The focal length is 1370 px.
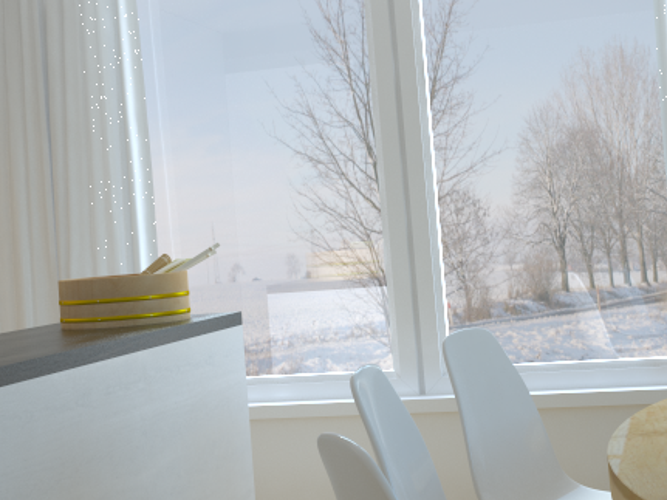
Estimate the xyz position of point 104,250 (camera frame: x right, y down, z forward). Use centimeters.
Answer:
(-88, 0, 525)

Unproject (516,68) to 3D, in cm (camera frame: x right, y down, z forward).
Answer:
(67, -67, 504)

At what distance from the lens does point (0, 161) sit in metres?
5.39

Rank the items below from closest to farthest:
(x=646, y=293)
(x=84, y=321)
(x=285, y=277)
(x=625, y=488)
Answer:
(x=625, y=488) → (x=84, y=321) → (x=646, y=293) → (x=285, y=277)

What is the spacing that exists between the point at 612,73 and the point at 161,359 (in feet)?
7.39

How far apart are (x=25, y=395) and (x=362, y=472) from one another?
1276mm

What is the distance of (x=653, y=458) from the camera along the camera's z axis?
2.43 meters

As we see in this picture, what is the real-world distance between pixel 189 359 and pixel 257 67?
189 centimetres

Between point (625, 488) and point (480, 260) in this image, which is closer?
point (625, 488)

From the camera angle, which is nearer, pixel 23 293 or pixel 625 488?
pixel 625 488

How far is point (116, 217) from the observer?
206 inches

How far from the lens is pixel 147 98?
540cm

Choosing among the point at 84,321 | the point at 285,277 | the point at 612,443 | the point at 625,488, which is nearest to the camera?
the point at 625,488

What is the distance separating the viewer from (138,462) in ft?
10.8

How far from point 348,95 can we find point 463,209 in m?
0.62

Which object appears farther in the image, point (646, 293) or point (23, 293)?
point (23, 293)

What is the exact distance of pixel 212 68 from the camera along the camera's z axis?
5327 mm

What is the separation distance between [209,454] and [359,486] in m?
2.15

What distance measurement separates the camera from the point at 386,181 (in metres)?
5.14

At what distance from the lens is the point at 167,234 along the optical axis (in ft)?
17.7

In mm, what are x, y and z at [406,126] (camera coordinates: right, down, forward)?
(271, -464, 5117)

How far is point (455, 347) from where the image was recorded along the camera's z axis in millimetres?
3362

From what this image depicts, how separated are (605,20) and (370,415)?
109 inches
